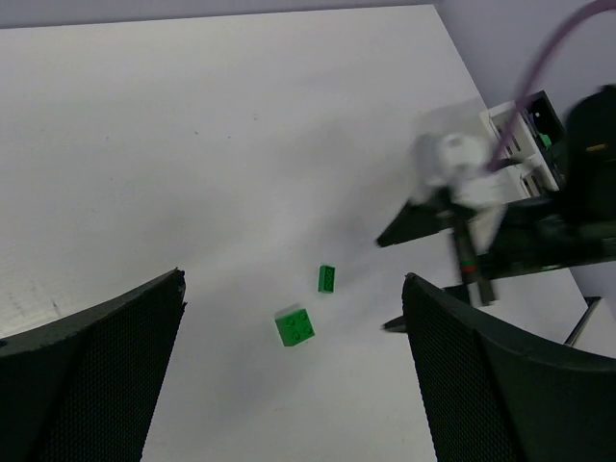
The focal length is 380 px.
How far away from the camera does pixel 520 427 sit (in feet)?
0.218

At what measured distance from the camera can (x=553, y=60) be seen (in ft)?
2.236

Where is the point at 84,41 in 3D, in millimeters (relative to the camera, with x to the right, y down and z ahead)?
(-234, -201, 391)

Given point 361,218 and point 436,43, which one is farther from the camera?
point 436,43

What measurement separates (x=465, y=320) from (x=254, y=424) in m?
0.343

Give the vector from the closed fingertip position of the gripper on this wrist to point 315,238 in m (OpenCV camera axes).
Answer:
(0.016, -0.012, 0.322)

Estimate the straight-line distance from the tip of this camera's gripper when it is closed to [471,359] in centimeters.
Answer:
7.8

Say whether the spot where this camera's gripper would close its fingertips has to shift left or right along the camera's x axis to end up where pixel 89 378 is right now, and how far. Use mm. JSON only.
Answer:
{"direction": "left", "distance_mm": 44}

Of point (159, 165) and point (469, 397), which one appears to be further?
point (159, 165)

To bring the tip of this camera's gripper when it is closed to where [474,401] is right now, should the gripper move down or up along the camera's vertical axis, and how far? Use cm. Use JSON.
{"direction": "down", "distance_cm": 2.0}

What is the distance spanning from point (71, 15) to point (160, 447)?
0.432m

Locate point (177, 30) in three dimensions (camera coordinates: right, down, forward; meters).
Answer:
(-0.156, -0.245, 0.451)

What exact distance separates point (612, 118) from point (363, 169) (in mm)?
351

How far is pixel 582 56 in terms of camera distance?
2.132 feet

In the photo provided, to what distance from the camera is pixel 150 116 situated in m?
0.406

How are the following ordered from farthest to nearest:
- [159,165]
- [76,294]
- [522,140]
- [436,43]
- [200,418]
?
1. [436,43]
2. [522,140]
3. [159,165]
4. [200,418]
5. [76,294]

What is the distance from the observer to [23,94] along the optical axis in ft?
1.148

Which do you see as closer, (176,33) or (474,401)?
(474,401)

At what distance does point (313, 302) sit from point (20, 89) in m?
0.365

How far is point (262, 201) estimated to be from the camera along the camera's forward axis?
448 millimetres

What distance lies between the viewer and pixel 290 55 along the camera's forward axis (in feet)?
1.744

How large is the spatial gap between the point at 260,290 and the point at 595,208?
307 mm

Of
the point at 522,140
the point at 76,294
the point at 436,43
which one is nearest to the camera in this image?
the point at 76,294

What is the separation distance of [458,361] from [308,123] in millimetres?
460

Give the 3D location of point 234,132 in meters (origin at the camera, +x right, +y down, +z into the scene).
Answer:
(-0.087, -0.122, 0.453)

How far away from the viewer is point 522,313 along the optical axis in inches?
25.35

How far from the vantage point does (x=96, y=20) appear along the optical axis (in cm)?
40.2
